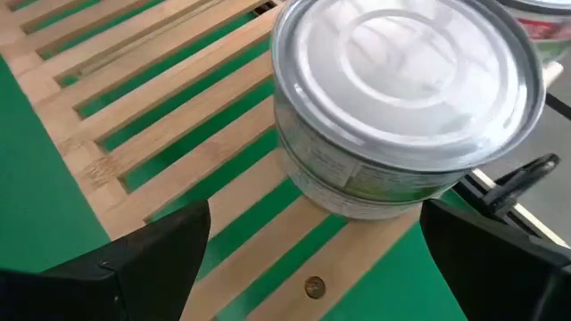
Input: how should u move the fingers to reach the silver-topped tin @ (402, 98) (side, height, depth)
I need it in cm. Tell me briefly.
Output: Should be 2.6 cm to the right, 4.2 cm up and 0.2 cm back.
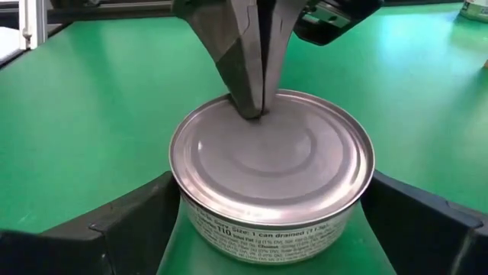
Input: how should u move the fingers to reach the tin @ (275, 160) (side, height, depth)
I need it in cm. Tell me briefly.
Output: Should be 0.1 cm to the right, 1.3 cm up and 0.6 cm back.
